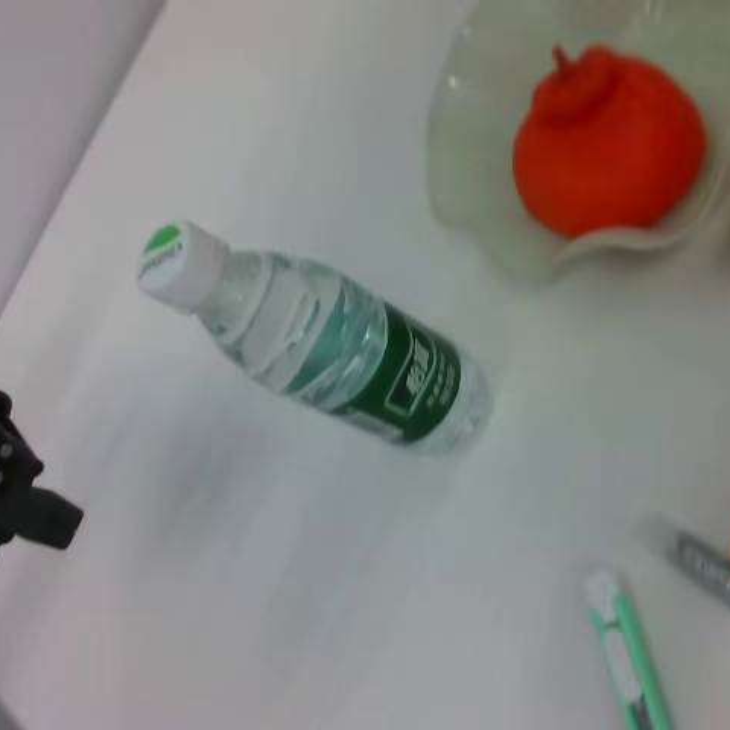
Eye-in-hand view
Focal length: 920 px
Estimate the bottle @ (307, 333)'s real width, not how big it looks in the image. roughly 5.6 centimetres
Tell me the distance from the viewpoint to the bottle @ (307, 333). roughly 37.7 centimetres
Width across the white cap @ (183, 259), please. roughly 3.2 centimetres
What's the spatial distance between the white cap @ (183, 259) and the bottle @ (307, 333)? roughly 6.0 centimetres
